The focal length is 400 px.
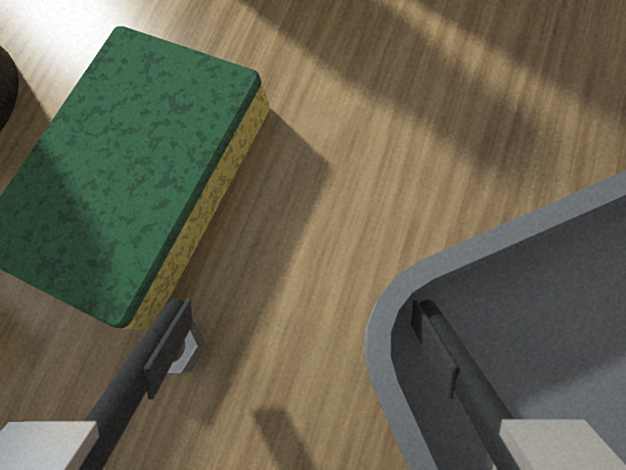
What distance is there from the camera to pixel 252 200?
17.5 centimetres

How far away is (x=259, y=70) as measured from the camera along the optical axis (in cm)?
19.4

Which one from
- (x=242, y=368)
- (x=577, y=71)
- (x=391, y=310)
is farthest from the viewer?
(x=577, y=71)

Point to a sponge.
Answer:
(129, 176)

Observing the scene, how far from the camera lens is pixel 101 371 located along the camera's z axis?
0.526ft

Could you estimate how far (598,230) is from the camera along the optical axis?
155 millimetres

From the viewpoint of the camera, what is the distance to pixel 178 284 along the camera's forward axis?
0.17 meters

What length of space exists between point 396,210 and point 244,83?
8.2cm

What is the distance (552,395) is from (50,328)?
0.650 feet

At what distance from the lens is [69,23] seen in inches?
8.41

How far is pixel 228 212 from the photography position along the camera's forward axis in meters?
0.17

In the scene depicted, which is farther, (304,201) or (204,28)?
(204,28)

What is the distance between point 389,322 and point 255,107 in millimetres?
106

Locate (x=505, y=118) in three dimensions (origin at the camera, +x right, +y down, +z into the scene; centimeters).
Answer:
(8.5, -5.1, 17.6)

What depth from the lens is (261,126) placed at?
185 mm

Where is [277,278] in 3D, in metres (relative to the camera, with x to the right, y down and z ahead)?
(-0.015, 0.018, 0.165)

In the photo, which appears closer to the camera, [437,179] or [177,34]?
[437,179]

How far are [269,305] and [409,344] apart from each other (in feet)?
0.19
